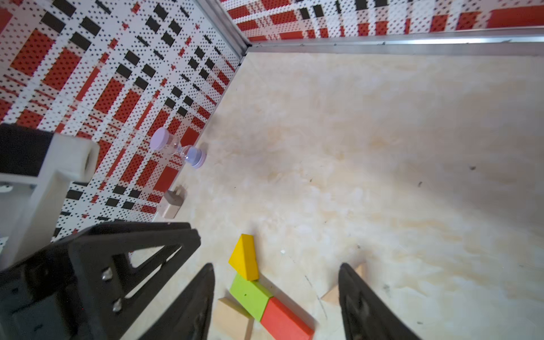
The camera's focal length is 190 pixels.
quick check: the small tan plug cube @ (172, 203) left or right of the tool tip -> Should be left.
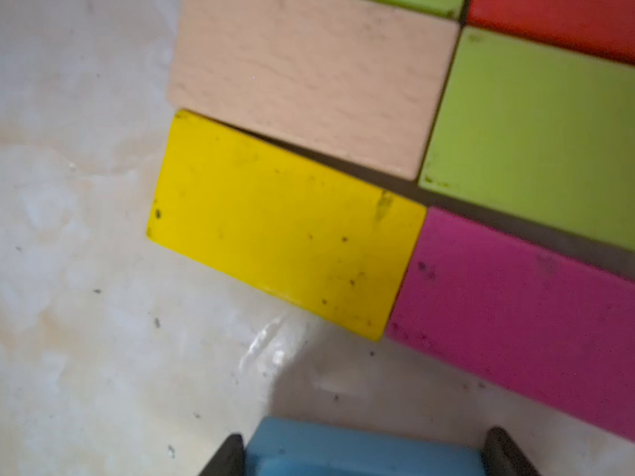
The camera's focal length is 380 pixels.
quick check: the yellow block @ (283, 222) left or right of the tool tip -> Should be left.
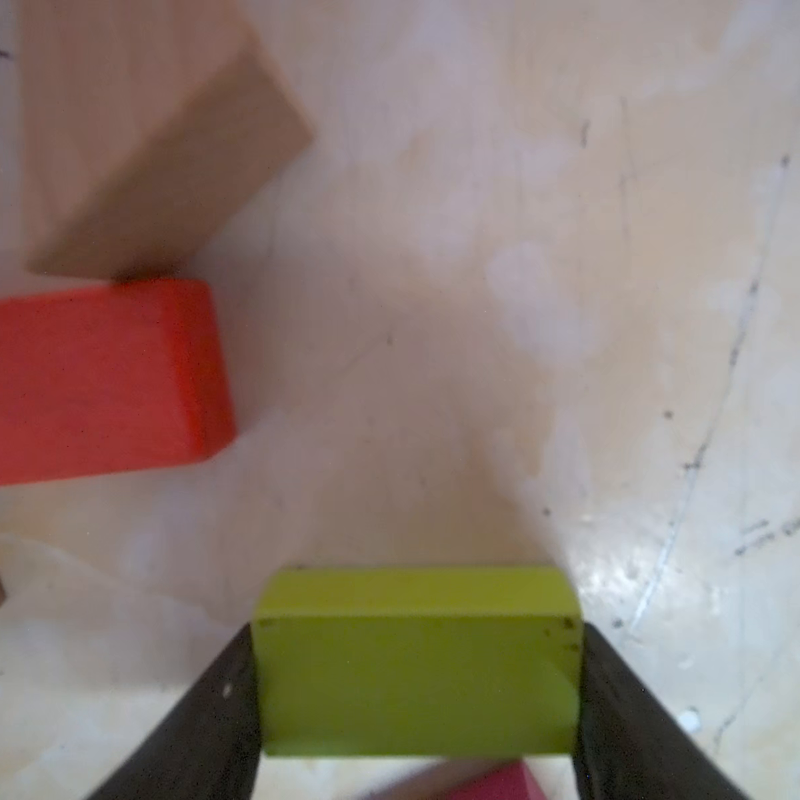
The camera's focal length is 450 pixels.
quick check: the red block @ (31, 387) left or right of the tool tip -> Should be left.
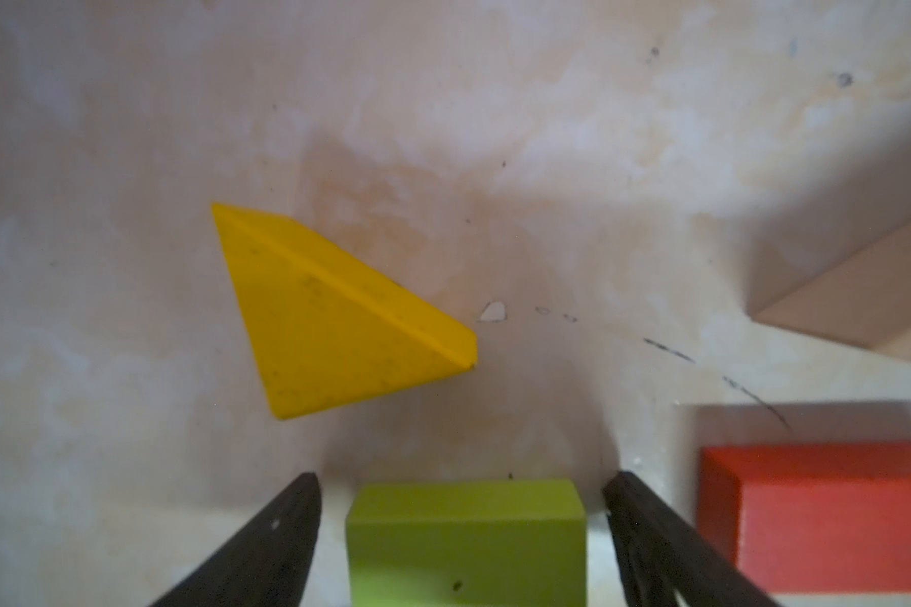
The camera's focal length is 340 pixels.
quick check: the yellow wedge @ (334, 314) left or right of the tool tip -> Should be left.
